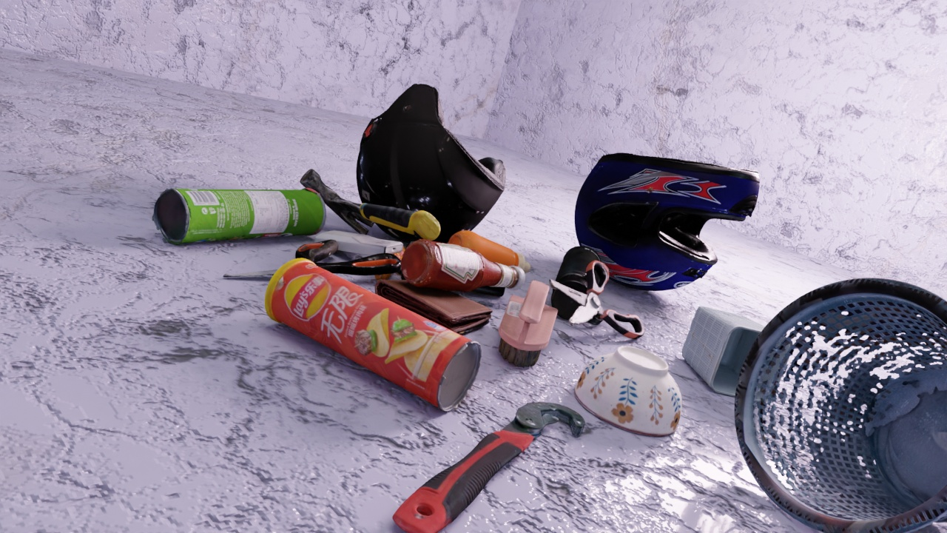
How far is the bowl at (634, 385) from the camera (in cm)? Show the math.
Opposite edges: (574, 390), (680, 391)
Physical span across the line of sight: about 11.3 cm
Apparent span = sqrt((680 - 574)^2 + (391 - 390)^2) = 106 px
Focal length: about 680 px
Distance = focal length * physical span / apparent span = 680 * 11.3 / 106 = 72.5 cm
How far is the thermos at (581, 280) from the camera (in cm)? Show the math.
Opposite edges: (582, 245), (568, 320)
Physical span across the line of sight: about 11.9 cm
Apparent span = sqrt((582 - 568)^2 + (320 - 245)^2) = 76 px
Distance = focal length * physical span / apparent span = 680 * 11.9 / 76 = 106.5 cm
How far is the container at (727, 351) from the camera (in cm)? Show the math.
Opposite edges: (745, 317), (714, 391)
Physical span across the line of sight: about 10.6 cm
Apparent span = sqrt((745 - 714)^2 + (391 - 317)^2) = 80 px
Distance = focal length * physical span / apparent span = 680 * 10.6 / 80 = 90.1 cm
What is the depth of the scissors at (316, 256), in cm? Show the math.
Opposite edges: (224, 275), (400, 271)
Physical span across the line of sight: about 22.2 cm
Apparent span = sqrt((400 - 224)^2 + (275 - 271)^2) = 176 px
Distance = focal length * physical span / apparent span = 680 * 22.2 / 176 = 85.8 cm
